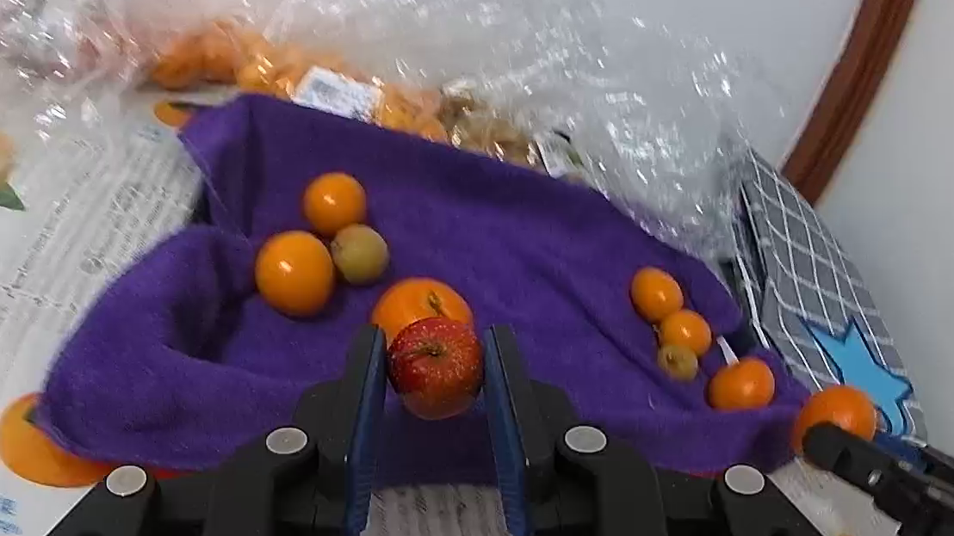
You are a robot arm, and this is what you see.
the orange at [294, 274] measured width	33 millimetres
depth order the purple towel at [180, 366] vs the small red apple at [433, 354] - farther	The purple towel
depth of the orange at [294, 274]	205 millimetres
